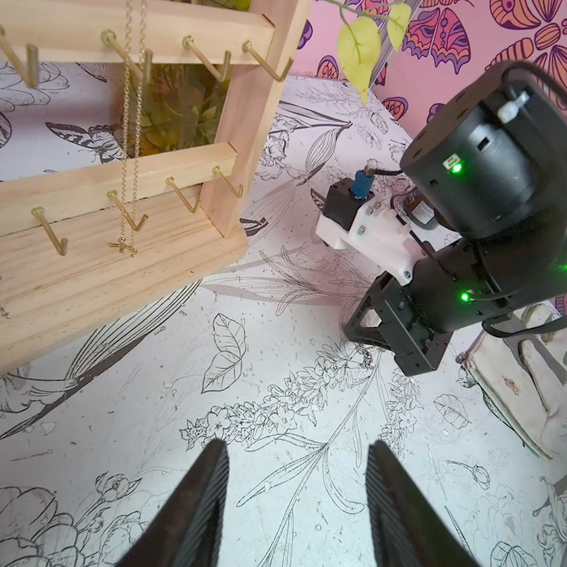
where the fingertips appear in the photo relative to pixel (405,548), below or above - above
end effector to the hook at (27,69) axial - 81 mm
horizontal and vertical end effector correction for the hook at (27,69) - left by 105 mm, up by 100 mm
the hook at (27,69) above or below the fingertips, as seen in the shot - above
